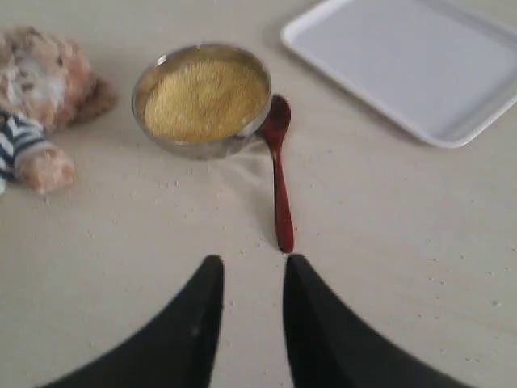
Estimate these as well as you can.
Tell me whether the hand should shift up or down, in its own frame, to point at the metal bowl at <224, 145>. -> down
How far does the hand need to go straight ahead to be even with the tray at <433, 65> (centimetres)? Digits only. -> 36
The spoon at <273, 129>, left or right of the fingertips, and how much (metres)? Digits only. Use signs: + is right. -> 0.02
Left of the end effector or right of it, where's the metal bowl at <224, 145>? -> left
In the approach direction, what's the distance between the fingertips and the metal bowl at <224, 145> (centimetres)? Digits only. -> 26
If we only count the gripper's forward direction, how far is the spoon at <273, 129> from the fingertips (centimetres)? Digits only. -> 30
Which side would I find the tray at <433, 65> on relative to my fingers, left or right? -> right
